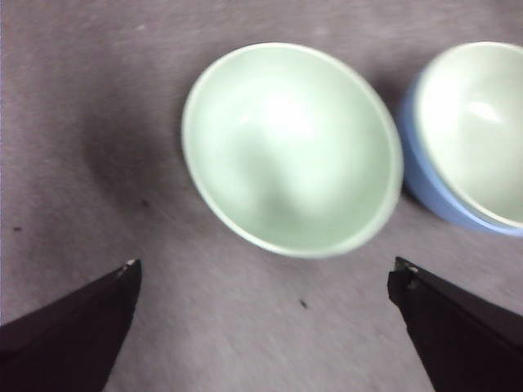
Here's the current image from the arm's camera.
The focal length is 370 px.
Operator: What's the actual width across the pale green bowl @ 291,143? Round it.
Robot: Probably around 14 centimetres.
